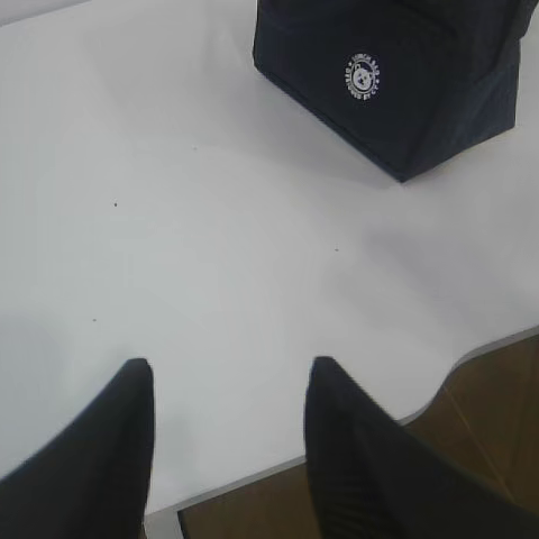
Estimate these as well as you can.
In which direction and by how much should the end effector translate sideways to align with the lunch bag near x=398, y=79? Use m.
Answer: Just about 0.106 metres to the right.
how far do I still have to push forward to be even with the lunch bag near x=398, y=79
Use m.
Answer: 0.258 metres in the pointing direction.
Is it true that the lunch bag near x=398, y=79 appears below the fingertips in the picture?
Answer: No.
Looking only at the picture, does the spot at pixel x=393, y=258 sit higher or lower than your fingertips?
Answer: The spot at pixel x=393, y=258 is higher in the picture.
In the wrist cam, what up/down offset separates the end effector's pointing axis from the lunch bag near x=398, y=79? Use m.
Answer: Roughly 0.052 metres up.
